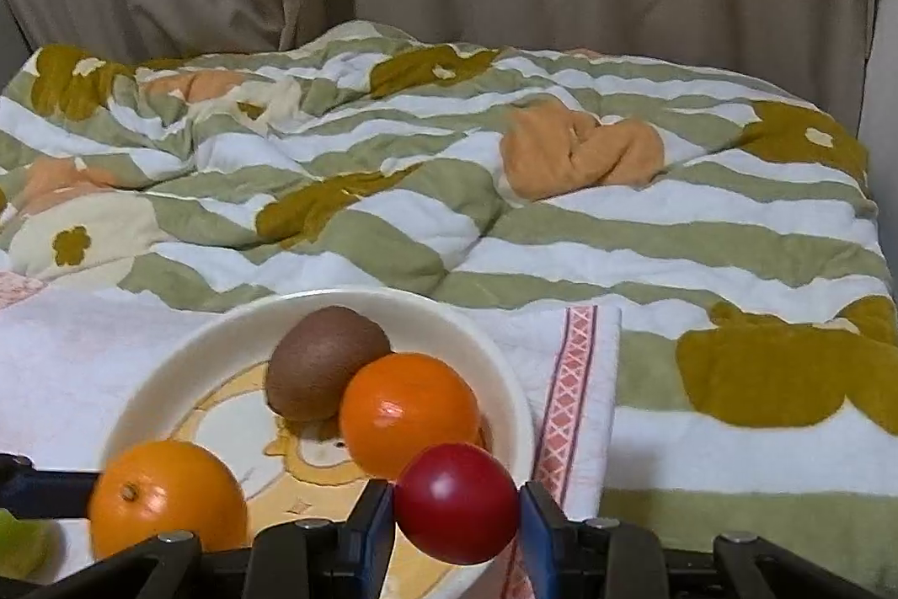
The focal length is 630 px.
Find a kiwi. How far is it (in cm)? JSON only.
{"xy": [314, 362], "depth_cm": 27.9}
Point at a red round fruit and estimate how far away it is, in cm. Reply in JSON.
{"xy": [454, 503], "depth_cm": 13.4}
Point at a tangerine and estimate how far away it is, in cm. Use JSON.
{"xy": [403, 403], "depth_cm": 24.6}
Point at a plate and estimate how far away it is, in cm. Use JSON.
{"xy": [206, 396], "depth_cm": 31.2}
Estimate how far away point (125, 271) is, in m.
0.748
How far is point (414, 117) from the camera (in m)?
0.930
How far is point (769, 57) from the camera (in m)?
1.103
